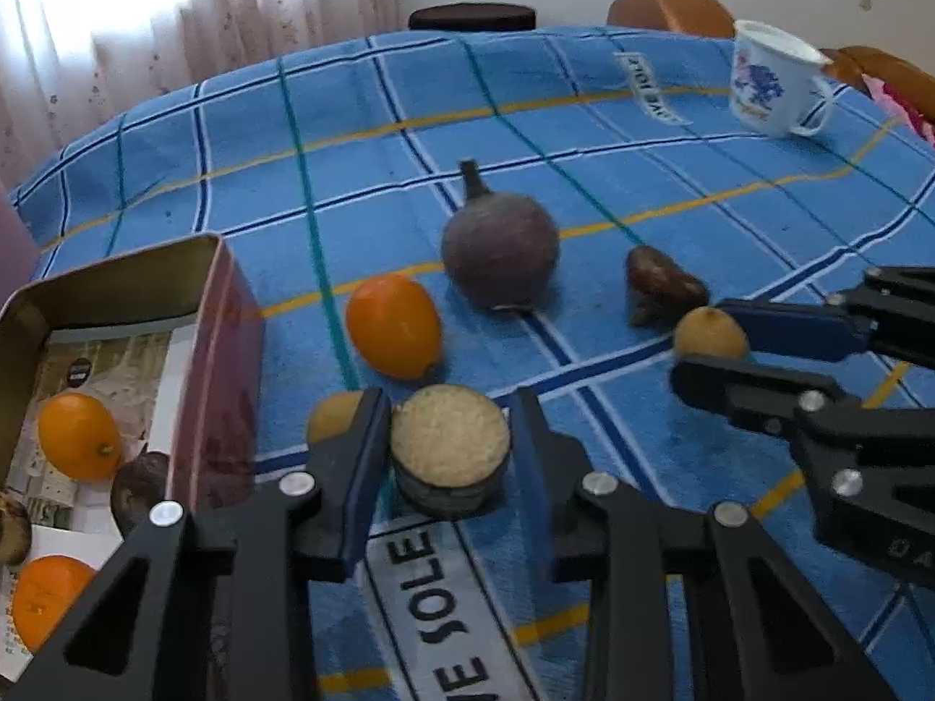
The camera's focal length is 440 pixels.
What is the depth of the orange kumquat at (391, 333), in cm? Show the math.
Real size ≈ 3.3 cm
Edges: (353, 346), (440, 317)
Size in the image = √((440 − 353)² + (346 − 317)²) = 92 px
Distance = focal length × real size ÷ size in the image = 440 × 3.3 ÷ 92 = 15.8 cm
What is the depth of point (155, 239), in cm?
25.1
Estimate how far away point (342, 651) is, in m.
0.092
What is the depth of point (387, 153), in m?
0.296
